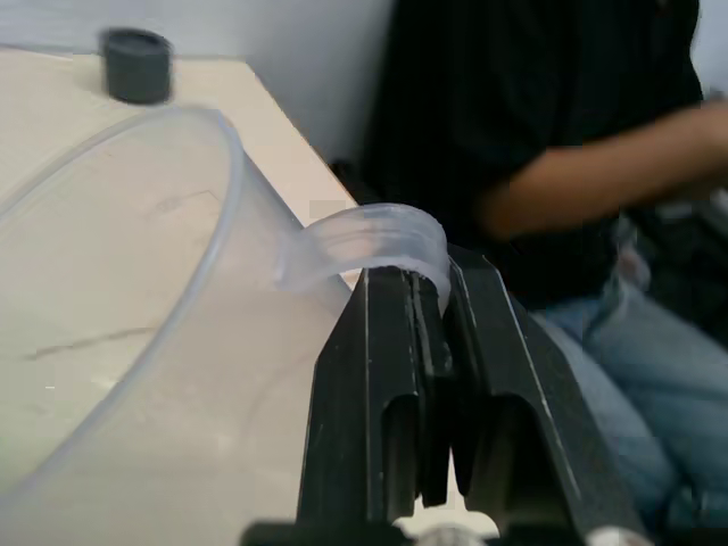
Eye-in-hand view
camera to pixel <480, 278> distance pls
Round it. 0.07 metres
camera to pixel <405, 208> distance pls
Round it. 0.09 metres
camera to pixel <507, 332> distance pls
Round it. 0.06 metres
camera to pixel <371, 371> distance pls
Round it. 0.06 metres
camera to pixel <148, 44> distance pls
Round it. 0.39 metres
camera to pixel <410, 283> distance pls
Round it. 0.07 metres
